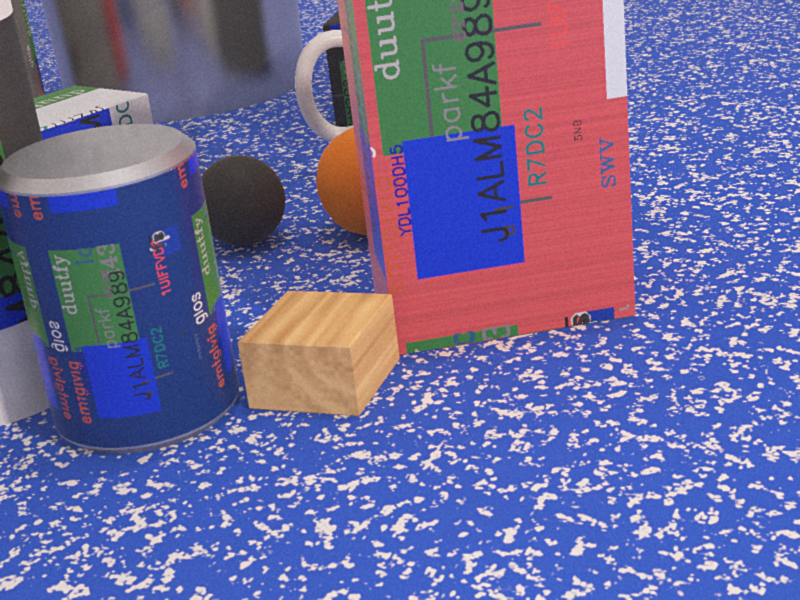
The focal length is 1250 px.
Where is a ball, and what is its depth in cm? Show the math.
Position in the image: (243, 200)
Opposite edges: (237, 155), (253, 243)
Apparent size = sqrt((253 - 237)^2 + (243 - 155)^2) = 89 px
Physical size: about 4.6 cm
Depth = focal length * physical size / apparent size = 1250 * 4.6 / 89 = 64.6 cm
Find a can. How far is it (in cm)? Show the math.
Position in the image: (120, 285)
Opposite edges: (89, 129), (147, 450)
Apparent size = sqrt((147 - 89)^2 + (450 - 129)^2) = 326 px
Physical size: about 12.5 cm
Depth = focal length * physical size / apparent size = 1250 * 12.5 / 326 = 47.9 cm
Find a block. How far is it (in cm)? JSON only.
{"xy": [320, 352], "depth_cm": 47.4}
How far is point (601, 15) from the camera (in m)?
0.48
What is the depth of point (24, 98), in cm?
49.2
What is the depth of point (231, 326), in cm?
57.4
